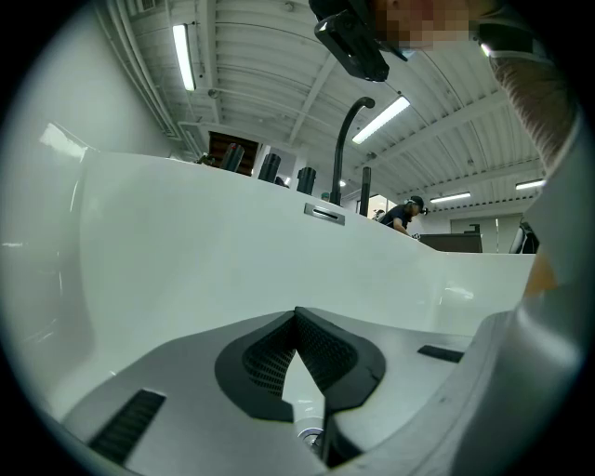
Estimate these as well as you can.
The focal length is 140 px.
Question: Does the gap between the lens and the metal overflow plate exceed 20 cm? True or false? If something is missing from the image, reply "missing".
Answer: True.

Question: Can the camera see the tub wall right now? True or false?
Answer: True.

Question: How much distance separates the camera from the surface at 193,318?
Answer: 21.6 cm, roughly.

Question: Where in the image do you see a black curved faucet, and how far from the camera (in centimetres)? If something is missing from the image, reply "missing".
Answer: 340,141, 38.9 cm

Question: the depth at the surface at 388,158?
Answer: Roughly 255.1 cm from the viewpoint.

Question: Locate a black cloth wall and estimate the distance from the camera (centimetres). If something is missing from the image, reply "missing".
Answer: missing

